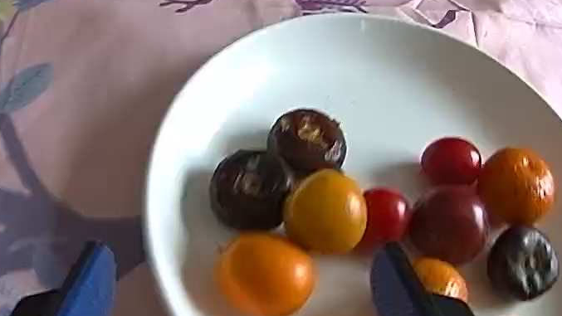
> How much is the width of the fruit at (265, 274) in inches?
1.5
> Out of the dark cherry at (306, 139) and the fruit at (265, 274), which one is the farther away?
dark cherry
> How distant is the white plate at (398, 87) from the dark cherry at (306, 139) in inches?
3.6
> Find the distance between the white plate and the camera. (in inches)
12.0
